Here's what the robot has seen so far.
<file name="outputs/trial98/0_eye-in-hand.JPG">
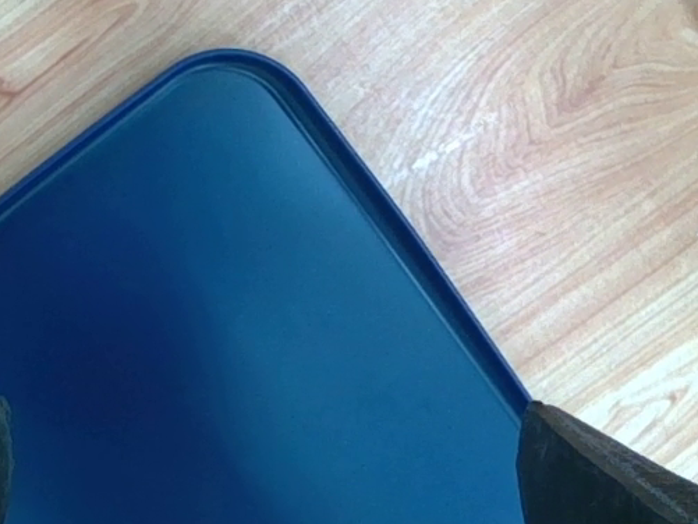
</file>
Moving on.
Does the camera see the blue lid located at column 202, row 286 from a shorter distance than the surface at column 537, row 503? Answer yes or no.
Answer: no
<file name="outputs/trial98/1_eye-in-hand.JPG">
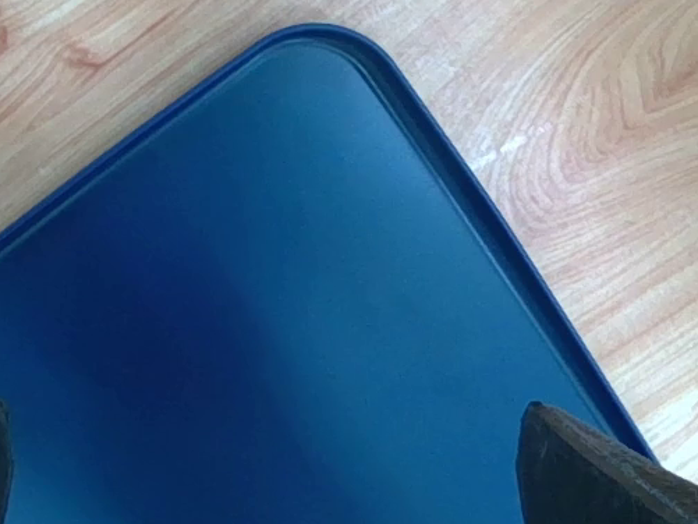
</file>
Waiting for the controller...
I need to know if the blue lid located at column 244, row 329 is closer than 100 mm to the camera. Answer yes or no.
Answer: no
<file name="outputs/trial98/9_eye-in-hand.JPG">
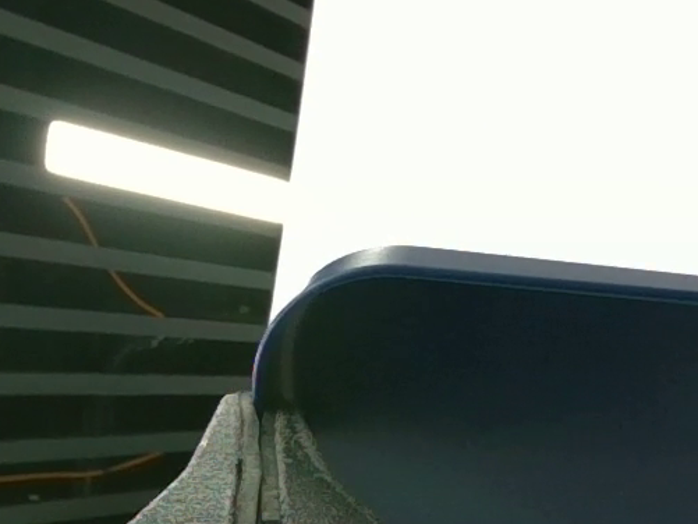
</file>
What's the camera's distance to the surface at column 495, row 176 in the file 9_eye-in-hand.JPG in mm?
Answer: 841 mm
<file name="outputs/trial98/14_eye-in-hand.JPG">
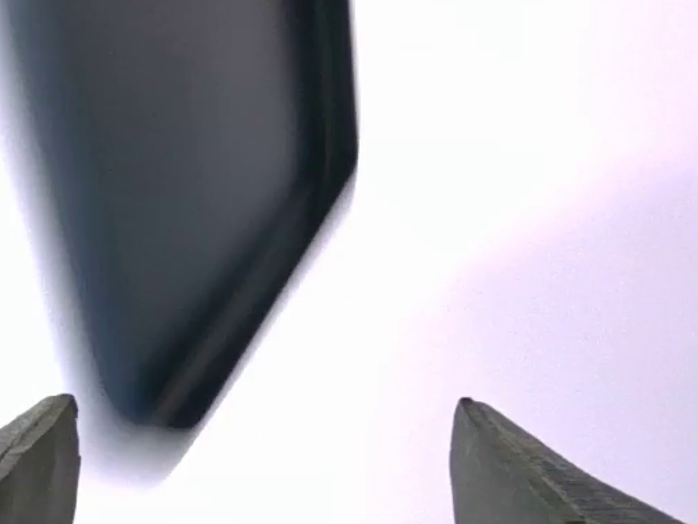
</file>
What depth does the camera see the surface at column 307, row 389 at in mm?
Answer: 719 mm
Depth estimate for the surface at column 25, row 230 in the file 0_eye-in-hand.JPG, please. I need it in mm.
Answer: 210 mm
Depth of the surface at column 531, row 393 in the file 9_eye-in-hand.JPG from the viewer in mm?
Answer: 152 mm
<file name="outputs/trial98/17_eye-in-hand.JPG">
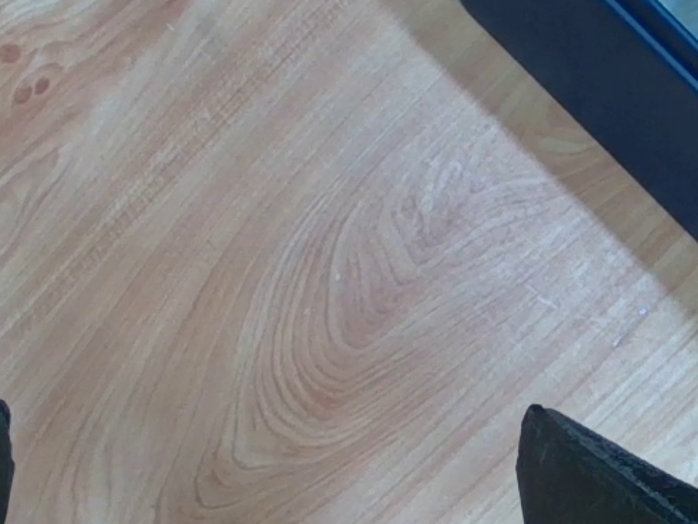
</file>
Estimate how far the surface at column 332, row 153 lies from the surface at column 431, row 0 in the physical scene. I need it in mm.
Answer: 47 mm
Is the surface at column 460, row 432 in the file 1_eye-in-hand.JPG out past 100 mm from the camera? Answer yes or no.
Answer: yes
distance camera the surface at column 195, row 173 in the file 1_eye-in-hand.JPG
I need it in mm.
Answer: 215 mm
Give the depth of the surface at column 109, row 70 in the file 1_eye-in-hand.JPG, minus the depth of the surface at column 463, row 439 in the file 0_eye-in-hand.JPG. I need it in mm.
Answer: -46 mm
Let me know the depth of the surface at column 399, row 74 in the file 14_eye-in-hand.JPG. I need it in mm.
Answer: 686 mm
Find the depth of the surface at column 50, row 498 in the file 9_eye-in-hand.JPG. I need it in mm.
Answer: 2314 mm
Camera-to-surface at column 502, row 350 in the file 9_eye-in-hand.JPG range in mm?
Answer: 149 mm
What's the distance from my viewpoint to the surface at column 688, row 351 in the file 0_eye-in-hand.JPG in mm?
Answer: 271 mm
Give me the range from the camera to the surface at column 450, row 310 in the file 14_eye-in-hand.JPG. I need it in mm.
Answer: 691 mm
